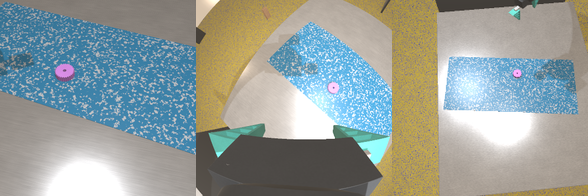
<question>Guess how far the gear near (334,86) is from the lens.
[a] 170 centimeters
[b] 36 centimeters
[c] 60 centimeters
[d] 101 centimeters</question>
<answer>[b]</answer>
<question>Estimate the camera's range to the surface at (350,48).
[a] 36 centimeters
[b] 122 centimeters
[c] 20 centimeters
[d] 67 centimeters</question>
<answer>[a]</answer>
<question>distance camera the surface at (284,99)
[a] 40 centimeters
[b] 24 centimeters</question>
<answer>[a]</answer>
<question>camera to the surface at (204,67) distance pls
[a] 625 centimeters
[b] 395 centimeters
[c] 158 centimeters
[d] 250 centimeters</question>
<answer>[c]</answer>
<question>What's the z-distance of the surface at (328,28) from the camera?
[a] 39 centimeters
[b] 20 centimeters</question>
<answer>[a]</answer>
